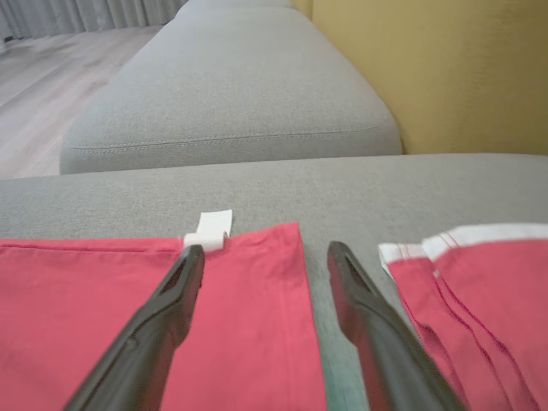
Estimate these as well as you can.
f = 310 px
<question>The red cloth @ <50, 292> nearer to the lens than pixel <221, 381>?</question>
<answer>no</answer>
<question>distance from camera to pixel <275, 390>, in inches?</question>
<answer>Somewhere near 5.2 inches.</answer>
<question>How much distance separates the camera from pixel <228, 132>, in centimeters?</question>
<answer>Its depth is about 45.6 centimeters.</answer>
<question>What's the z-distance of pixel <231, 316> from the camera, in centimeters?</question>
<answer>16.3 centimeters.</answer>
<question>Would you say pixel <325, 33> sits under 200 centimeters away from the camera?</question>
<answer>yes</answer>
